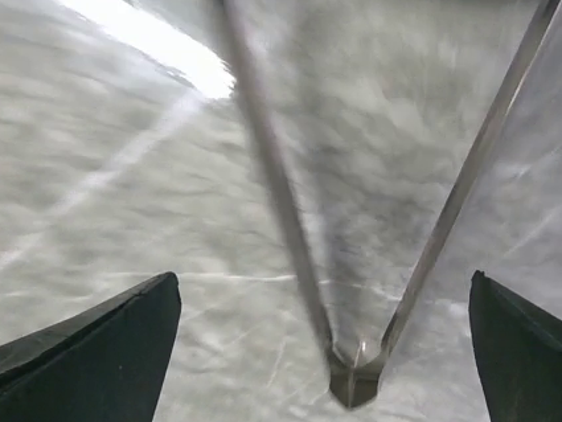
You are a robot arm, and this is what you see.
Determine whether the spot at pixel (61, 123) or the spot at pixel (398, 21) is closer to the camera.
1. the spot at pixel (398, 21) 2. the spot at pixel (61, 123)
1
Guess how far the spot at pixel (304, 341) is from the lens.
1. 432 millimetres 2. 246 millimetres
2
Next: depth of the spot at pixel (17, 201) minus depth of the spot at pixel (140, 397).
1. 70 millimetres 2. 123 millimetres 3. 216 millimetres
2
